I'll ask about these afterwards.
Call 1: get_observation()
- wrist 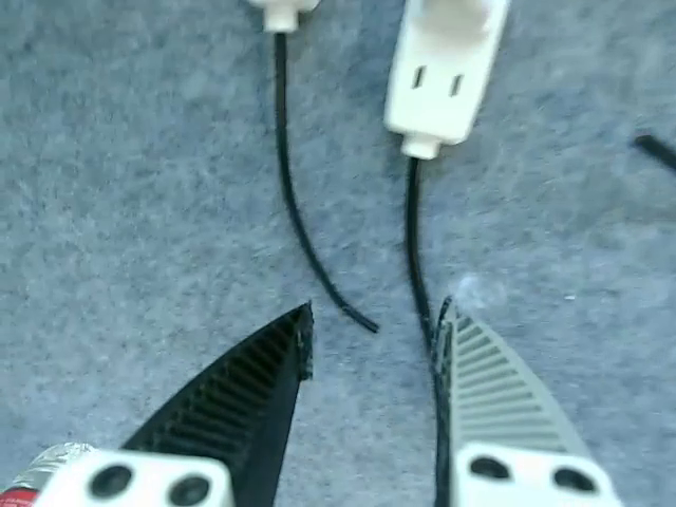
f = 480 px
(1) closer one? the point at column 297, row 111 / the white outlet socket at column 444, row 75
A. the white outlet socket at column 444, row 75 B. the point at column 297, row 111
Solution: A
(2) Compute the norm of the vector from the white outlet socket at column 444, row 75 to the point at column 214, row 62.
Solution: 3 in
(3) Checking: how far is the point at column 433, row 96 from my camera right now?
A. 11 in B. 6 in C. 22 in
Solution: B
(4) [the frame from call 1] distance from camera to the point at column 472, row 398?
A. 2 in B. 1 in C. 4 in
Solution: C
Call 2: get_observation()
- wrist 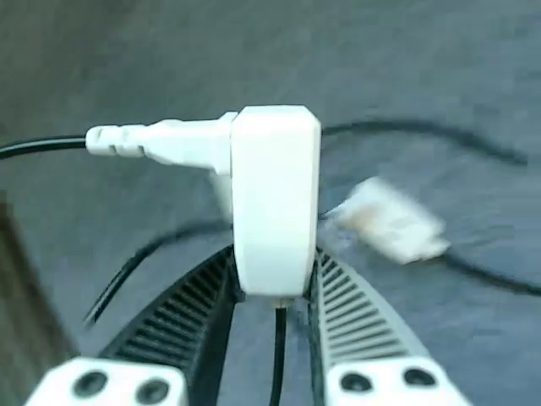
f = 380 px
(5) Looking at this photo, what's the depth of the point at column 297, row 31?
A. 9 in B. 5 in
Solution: A
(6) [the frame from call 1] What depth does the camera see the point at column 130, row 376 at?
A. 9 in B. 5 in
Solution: A
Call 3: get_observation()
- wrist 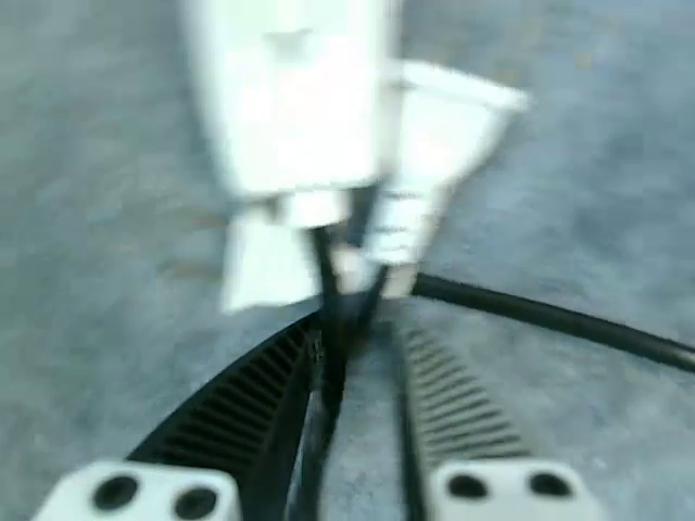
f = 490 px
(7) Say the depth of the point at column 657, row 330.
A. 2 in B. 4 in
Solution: B
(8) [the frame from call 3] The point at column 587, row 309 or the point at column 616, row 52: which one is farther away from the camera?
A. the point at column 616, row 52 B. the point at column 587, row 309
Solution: B
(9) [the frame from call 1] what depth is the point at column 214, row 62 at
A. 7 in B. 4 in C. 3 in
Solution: A
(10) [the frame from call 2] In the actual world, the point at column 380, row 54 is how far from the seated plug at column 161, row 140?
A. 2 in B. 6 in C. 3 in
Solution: B
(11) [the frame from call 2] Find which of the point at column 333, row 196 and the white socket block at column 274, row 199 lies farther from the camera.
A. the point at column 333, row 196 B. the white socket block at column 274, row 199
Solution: A
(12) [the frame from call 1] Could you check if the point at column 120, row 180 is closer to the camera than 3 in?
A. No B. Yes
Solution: A
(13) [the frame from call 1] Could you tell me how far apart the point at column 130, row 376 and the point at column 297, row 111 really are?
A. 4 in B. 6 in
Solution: B
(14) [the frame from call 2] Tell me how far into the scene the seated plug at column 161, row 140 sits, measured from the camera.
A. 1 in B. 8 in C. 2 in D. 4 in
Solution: D
